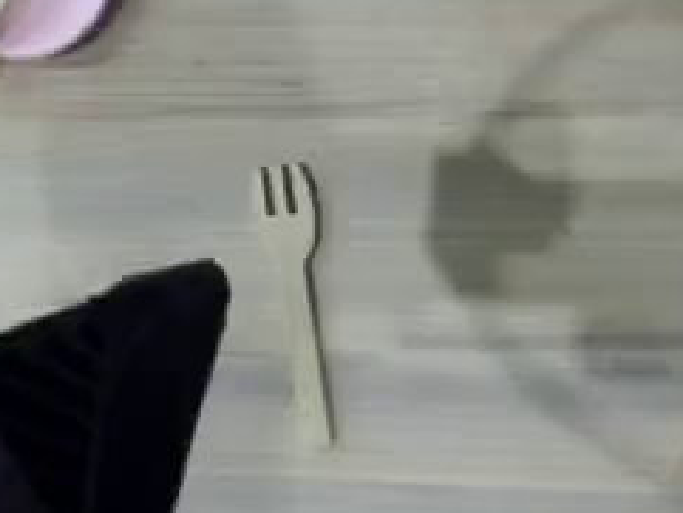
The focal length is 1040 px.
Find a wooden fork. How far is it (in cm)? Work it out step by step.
Pixel: (284, 196)
Edge pixels: (279, 168), (325, 445)
Size in pixels = sqrt((325 - 279)**2 + (445 - 168)**2) = 281 px
True size ~ 11.1 cm
Distance = focal length * true size / size in pixels = 1040 * 11.1 / 281 = 41.1 cm
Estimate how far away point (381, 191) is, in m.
0.398
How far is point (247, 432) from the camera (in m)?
0.420
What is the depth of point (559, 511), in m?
0.404
